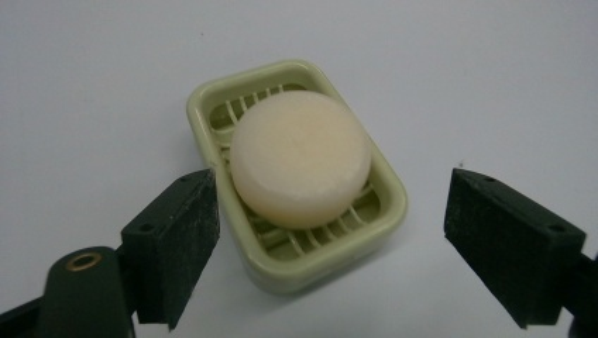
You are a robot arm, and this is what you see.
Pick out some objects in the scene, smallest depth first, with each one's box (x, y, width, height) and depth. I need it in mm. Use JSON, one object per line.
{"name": "white round soap", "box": [230, 92, 141, 138], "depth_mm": 142}
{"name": "green plastic soap dish", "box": [188, 61, 220, 232], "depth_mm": 151}

